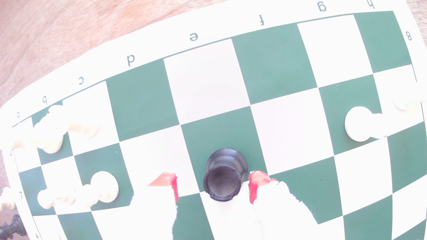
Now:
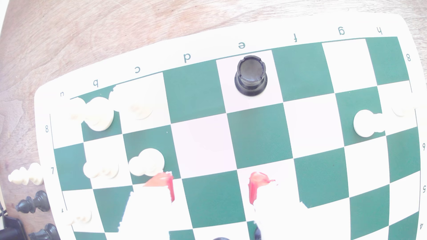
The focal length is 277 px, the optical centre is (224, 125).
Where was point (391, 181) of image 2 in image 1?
[394, 190]
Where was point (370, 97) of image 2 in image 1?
[364, 88]
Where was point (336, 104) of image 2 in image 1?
[321, 102]
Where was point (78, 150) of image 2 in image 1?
[38, 174]
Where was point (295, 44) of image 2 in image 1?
[262, 28]
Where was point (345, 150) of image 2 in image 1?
[336, 159]
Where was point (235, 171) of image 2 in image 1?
[198, 195]
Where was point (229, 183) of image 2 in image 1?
[192, 207]
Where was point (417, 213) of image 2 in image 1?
[423, 221]
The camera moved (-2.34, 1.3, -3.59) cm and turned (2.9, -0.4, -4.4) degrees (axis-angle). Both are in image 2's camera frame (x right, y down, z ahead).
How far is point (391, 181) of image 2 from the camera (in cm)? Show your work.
In image 1: (394, 190)
Lens distortion: too large to triangulate
Estimated depth ≈ 16.8 cm
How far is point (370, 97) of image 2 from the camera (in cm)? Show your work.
In image 1: (364, 88)
Lens distortion: too large to triangulate
Estimated depth ≈ 17.0 cm
